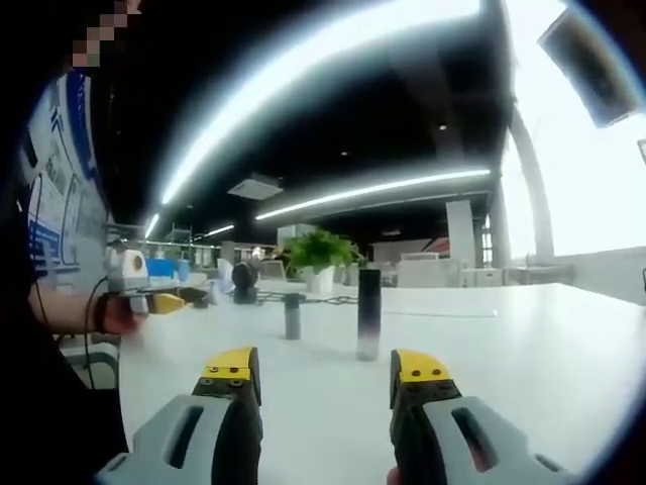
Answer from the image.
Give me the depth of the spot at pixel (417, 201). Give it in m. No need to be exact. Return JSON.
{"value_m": 4.58}

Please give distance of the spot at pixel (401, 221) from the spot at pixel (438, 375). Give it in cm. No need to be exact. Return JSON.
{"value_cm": 547}

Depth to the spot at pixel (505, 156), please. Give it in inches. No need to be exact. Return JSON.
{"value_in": 96}

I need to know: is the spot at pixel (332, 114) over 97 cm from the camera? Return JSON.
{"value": true}

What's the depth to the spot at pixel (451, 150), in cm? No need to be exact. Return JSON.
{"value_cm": 276}

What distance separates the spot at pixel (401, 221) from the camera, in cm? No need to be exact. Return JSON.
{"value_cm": 522}

